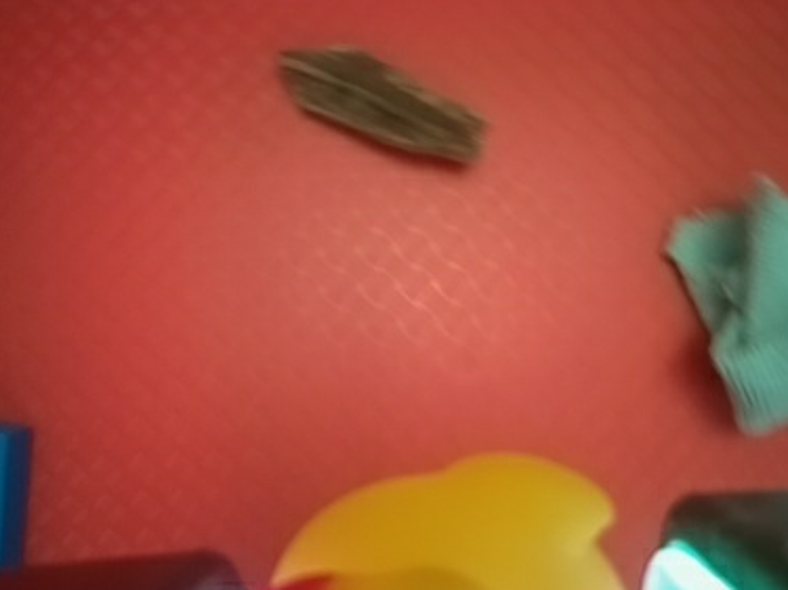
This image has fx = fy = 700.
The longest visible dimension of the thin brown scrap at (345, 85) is 6.5 centimeters.
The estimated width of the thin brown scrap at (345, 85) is 2.2 centimeters.
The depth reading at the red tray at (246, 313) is 21.4 centimeters.
